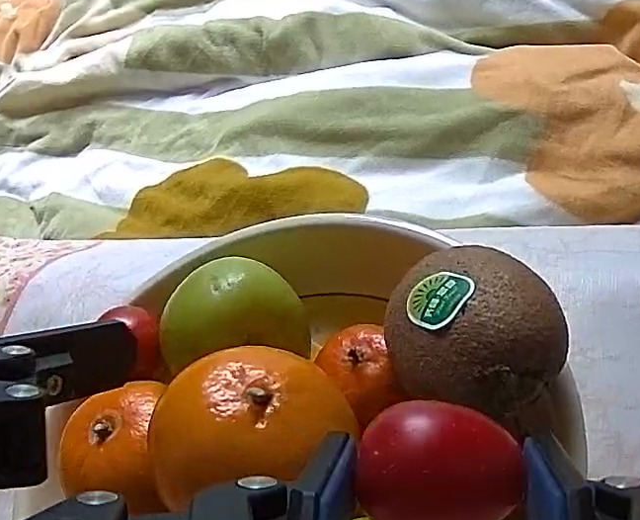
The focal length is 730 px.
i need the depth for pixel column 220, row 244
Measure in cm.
About 29.2 centimeters.
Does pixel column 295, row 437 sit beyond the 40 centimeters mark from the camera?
No.
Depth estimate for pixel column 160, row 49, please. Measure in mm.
Maybe 816 millimeters.
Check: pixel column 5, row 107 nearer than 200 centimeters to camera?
Yes.
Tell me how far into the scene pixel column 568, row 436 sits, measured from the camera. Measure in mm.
Looks like 193 millimeters.
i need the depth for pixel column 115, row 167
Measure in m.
Roughly 0.766 meters from the viewpoint.
